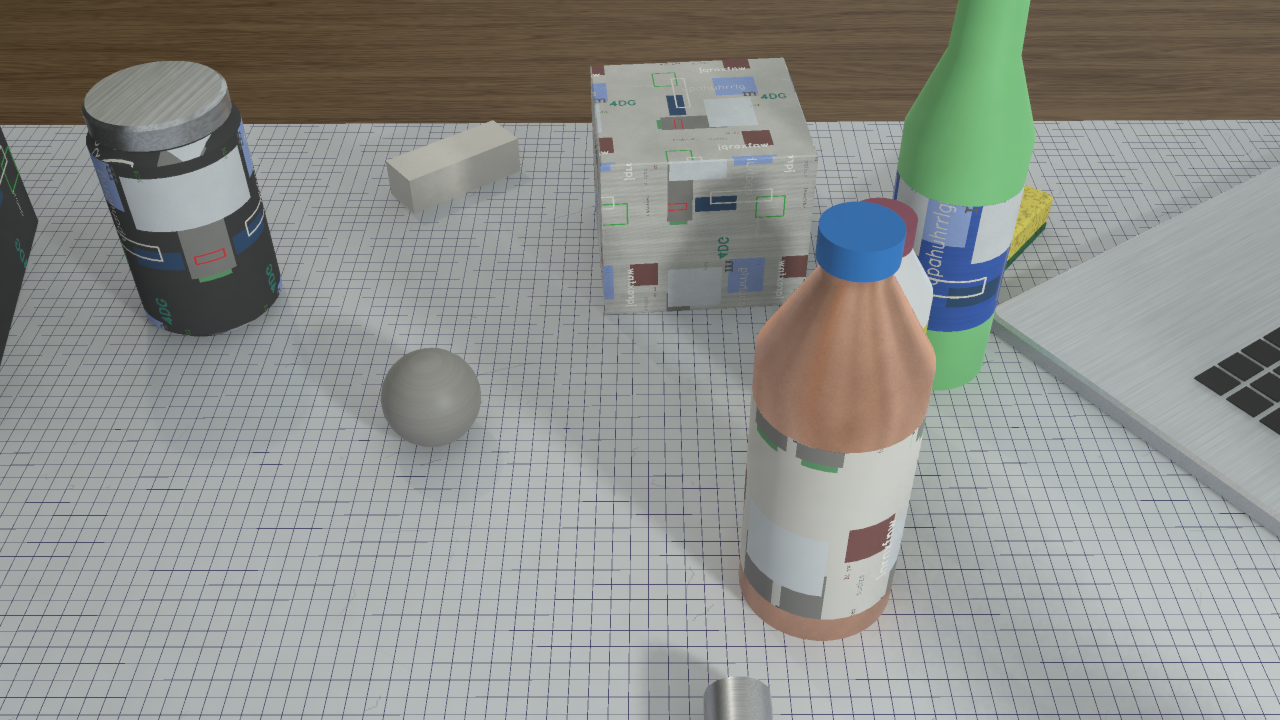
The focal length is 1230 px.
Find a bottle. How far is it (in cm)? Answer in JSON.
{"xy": [834, 433], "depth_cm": 44.1}
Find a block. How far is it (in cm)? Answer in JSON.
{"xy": [453, 166], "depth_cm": 76.4}
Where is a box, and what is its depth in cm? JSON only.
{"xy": [700, 184], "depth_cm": 63.5}
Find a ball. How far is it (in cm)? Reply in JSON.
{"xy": [431, 397], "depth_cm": 57.8}
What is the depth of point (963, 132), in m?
0.545
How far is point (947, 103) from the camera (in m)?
0.545
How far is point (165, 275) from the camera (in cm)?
64.2
